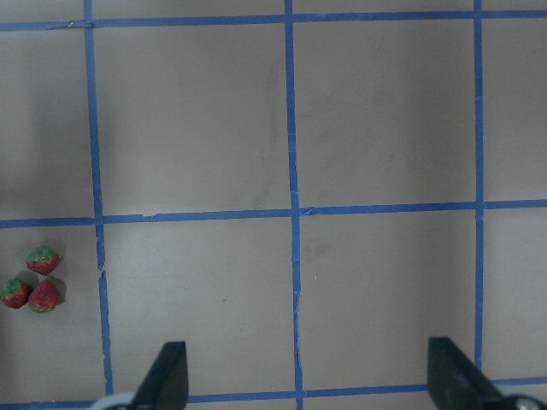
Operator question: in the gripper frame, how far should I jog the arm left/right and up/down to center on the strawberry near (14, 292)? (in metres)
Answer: 0.322 metres left and 0.075 metres down
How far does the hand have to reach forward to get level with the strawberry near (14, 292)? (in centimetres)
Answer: 29.5 centimetres
